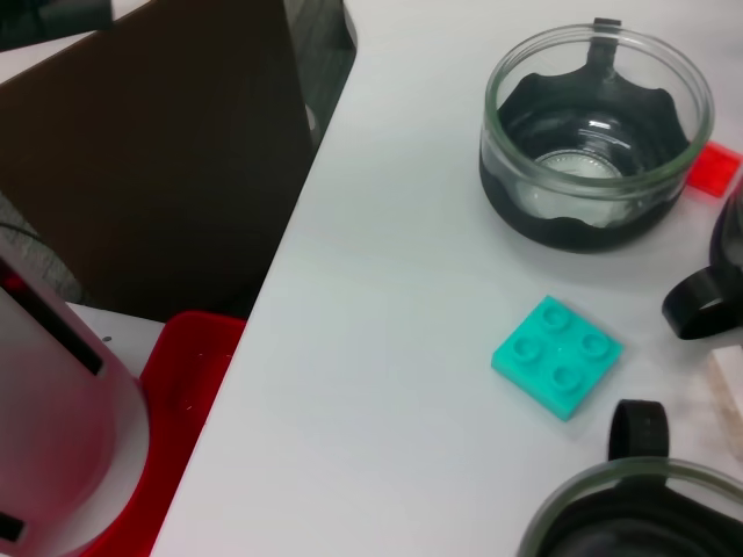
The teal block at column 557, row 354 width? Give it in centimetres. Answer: 3.0 centimeters.
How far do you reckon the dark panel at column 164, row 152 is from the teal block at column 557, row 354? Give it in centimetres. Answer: 69.9 centimeters.
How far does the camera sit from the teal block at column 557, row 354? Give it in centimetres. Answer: 23.3 centimeters.
